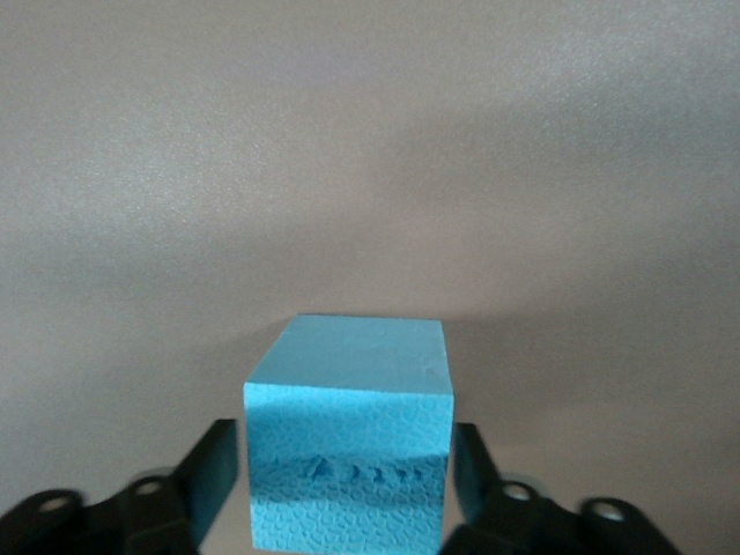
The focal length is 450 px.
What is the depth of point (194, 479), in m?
0.12
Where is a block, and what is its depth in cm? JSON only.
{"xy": [348, 398], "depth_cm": 12.5}
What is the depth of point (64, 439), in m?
0.21
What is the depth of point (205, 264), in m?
0.18
